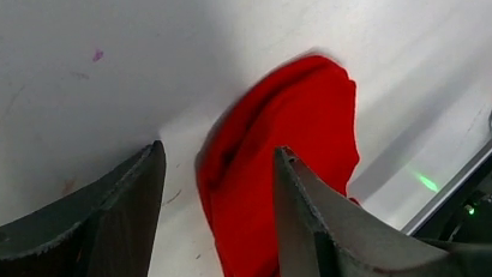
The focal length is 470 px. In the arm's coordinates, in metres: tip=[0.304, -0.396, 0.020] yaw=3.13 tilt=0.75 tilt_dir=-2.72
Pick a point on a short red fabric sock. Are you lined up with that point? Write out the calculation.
Short red fabric sock: at (299, 108)
Going straight down, the gripper lands at: (188, 133)
Offset right in the image: about 0.046 m
Offset up in the image: about -0.005 m (measured parallel to the ground, though from here the point appears above the landing spot)
Image right, in the arm's axes = (cos(yaw), sin(yaw)) = (cos(3.13), sin(3.13)) = (-1.000, 0.012)
Image up, in the arm's axes = (-sin(yaw), cos(yaw)) = (-0.012, -1.000)
Move = offset right * image right + offset up * image up = 0.046 * (-1.000, 0.012) + (-0.005) * (-0.012, -1.000) = (-0.046, 0.006) m
Target = tip + move = (0.304, -0.396) + (-0.046, 0.006) = (0.258, -0.390) m
Distance to move = sqrt((-0.046)^2 + 0.006^2) = 0.046 m
Lined up (within 0.02 m)? 0.046 >= 0.02, so no
